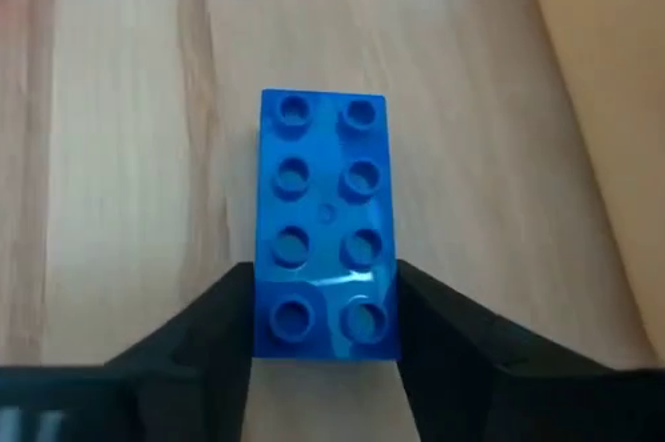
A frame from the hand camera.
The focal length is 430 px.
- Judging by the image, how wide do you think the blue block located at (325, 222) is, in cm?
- Around 3.1 centimeters.
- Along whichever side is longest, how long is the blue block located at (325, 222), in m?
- Around 0.063 meters.
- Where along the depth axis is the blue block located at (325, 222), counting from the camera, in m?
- Around 0.098 meters.
